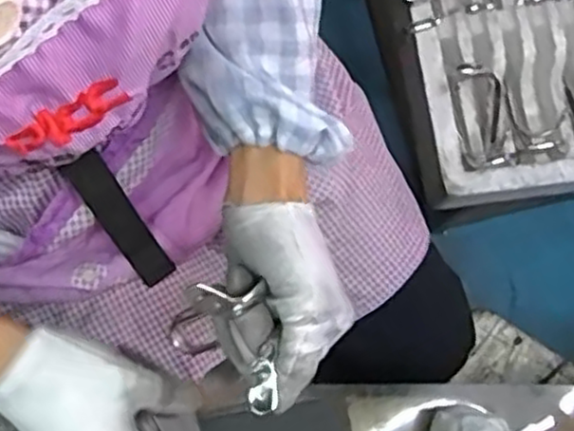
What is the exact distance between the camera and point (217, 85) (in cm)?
38.0

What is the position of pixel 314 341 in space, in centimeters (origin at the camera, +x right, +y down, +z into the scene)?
(1.3, 6.3, 36.5)

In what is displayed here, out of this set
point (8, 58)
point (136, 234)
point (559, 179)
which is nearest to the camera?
point (8, 58)

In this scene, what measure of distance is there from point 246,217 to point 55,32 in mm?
165

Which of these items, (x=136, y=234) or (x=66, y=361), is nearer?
(x=66, y=361)

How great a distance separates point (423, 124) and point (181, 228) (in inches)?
14.99

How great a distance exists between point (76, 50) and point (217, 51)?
12.5cm

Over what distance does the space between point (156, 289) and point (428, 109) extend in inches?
14.98

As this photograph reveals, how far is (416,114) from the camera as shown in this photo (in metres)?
0.81

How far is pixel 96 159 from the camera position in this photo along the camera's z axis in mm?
432

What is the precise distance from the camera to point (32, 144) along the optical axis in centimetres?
30.2

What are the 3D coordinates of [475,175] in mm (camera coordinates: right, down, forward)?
(201, -44, 782)

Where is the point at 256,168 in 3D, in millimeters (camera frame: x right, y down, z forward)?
(-17, -26, 400)

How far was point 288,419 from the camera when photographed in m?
0.50

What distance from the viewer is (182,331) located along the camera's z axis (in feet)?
1.53

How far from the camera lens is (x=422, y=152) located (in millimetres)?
800

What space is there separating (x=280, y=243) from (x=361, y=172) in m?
0.24

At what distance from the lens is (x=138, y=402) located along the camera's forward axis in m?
0.39

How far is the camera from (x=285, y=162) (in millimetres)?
395

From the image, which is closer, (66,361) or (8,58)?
(8,58)

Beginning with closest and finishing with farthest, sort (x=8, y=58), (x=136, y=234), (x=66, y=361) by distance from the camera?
(x=8, y=58) → (x=66, y=361) → (x=136, y=234)

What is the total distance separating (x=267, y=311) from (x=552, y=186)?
510 millimetres

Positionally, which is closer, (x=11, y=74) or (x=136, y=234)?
(x=11, y=74)
